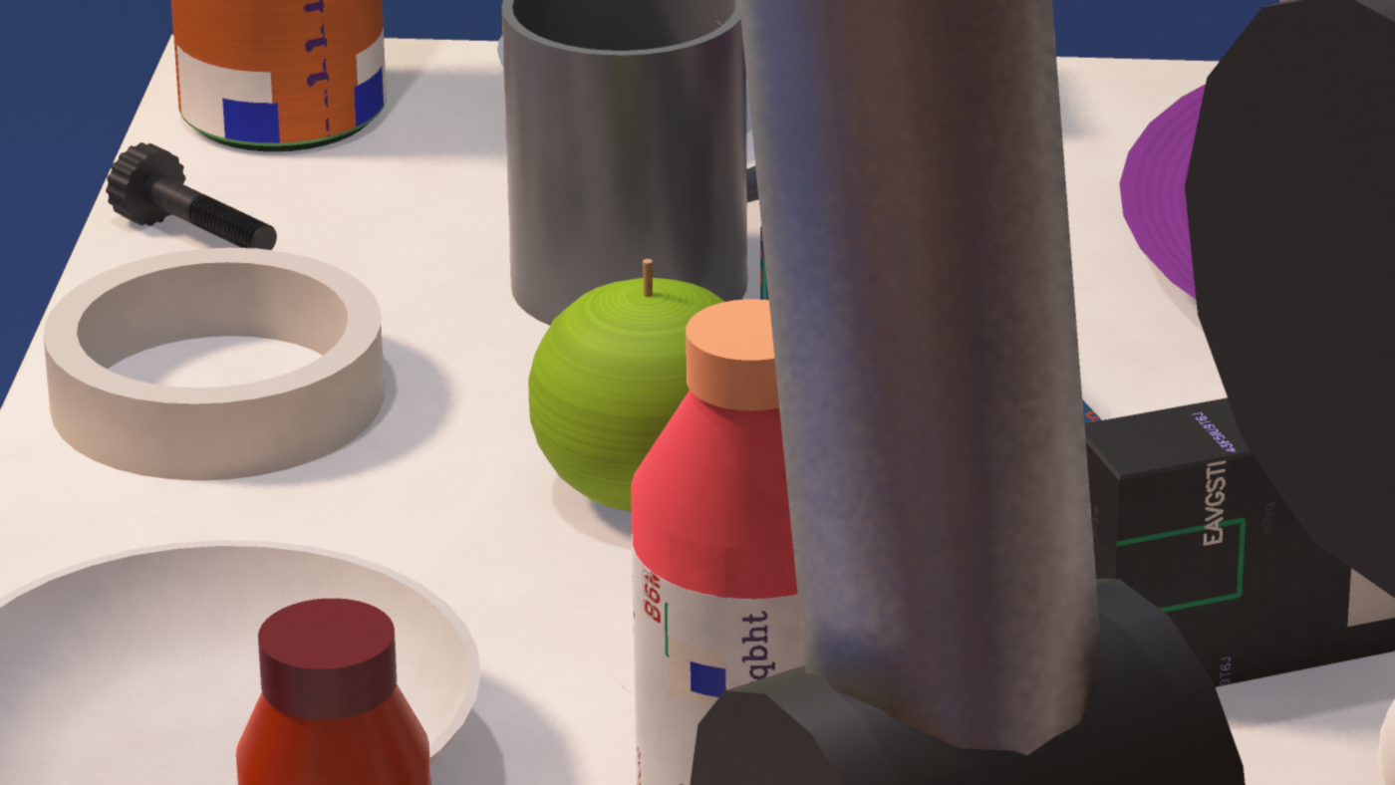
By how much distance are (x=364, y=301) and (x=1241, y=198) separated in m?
0.803

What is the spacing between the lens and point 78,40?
320.5 cm

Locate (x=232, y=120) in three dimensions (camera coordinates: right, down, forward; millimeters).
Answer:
(-145, -85, 1475)

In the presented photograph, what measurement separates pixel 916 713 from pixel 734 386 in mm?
240

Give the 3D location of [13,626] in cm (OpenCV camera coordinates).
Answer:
(-17.2, 5.9, 118.6)

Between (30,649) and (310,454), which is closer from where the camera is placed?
(30,649)

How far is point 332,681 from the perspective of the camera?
102.6 centimetres

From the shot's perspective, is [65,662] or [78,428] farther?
[78,428]

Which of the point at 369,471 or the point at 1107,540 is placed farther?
the point at 369,471

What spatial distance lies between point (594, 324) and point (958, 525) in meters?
0.434

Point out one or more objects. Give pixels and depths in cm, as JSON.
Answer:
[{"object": "mug", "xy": [625, 146], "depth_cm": 133.9}]

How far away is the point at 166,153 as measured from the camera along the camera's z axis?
143.0 cm

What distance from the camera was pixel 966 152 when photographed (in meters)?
0.806

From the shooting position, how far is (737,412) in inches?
42.39

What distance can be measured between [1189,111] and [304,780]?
1.715 ft

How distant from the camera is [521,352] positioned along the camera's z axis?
1.362m

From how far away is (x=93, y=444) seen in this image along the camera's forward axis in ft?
4.283

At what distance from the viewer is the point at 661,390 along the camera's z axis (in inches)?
48.91
